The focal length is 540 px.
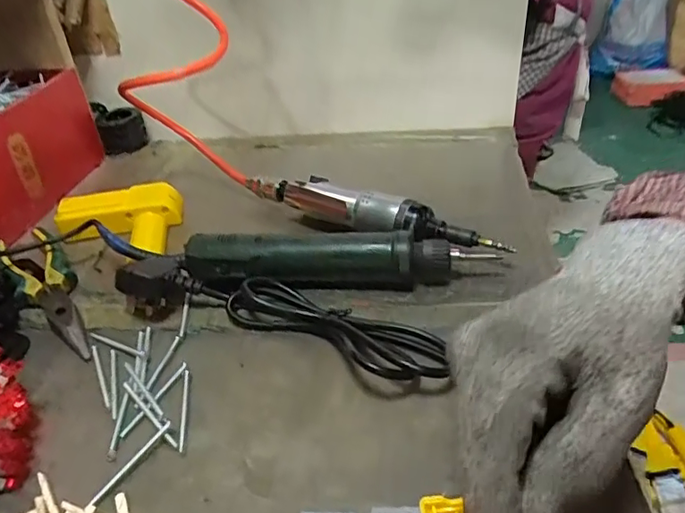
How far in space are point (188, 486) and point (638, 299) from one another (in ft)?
0.819

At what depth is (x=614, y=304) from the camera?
21.5 cm

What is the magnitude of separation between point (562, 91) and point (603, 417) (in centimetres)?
106.9

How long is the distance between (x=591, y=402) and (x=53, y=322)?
0.380m

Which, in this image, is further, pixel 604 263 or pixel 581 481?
pixel 604 263

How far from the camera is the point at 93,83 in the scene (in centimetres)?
72.9

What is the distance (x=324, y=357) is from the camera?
37.4cm

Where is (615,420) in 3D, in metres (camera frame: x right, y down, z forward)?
(0.098, 0.059, 0.195)

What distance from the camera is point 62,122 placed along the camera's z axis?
61.5 cm

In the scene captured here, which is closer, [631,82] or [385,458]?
[385,458]

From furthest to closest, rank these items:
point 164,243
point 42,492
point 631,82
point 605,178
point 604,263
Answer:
1. point 631,82
2. point 605,178
3. point 164,243
4. point 42,492
5. point 604,263

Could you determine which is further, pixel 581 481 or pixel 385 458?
pixel 385 458

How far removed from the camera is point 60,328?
1.346 feet

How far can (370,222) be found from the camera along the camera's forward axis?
48.9 centimetres

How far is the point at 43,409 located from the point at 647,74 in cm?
277.8

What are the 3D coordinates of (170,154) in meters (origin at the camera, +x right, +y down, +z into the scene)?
(-0.220, -0.131, 0.694)

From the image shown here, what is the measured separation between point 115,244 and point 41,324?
0.274 ft

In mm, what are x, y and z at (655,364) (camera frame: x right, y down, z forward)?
(119, 41, 206)

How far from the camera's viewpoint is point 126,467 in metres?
0.315

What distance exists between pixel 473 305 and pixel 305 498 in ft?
0.615

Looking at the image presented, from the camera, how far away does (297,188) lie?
519 mm

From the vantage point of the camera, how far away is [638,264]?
23.5 centimetres

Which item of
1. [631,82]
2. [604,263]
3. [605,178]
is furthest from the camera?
[631,82]
